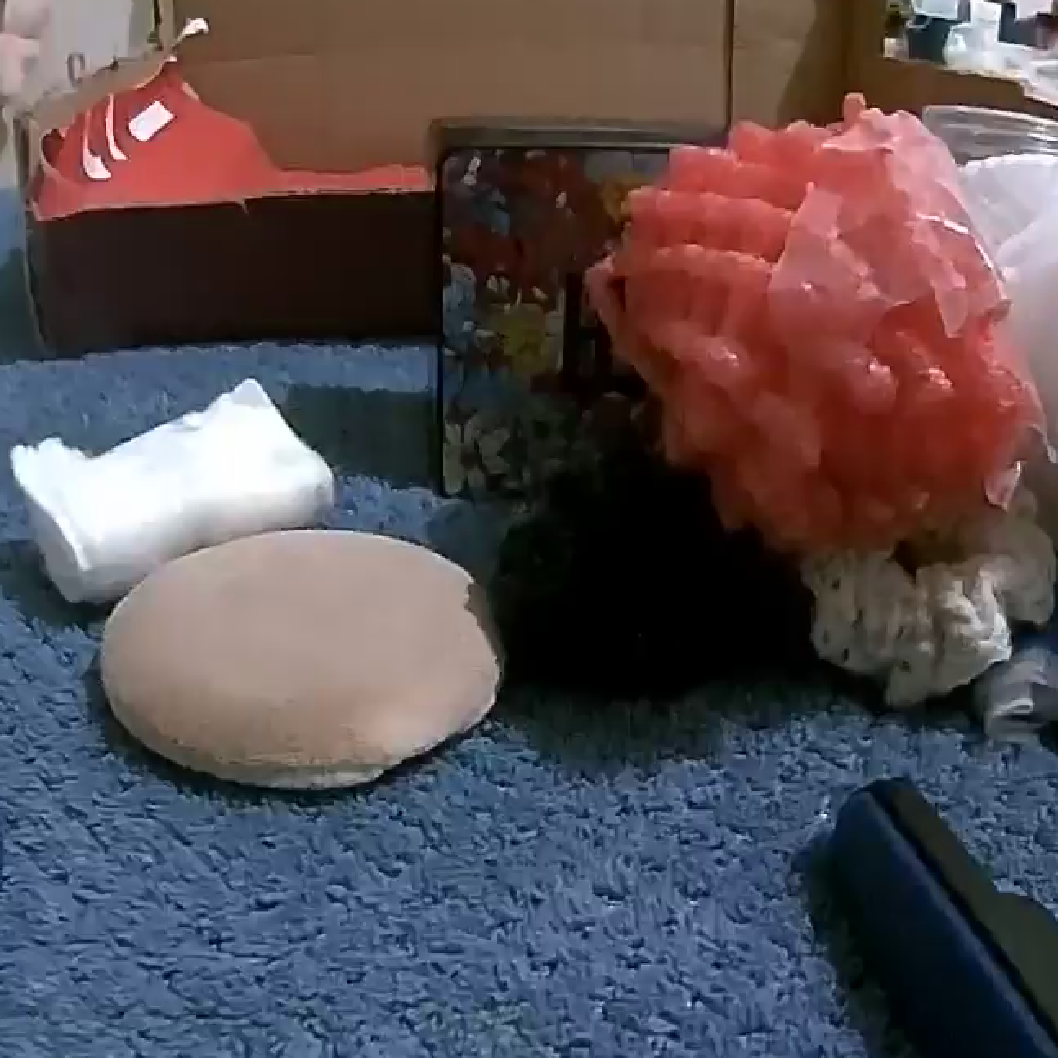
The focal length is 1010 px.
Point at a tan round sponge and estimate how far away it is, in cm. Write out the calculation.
Location: (296, 663)
Edges: (102, 660), (497, 660)
Apparent span = 497 - 102 = 395 px
Actual span ≈ 5.1 cm
Distance = focal length * actual span / apparent span = 1010 * 5.1 / 395 = 13.0 cm
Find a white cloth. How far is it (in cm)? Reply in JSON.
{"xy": [205, 478], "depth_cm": 15.4}
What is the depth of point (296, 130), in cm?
47.1
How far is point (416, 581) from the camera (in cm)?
14.0
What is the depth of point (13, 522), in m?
0.174
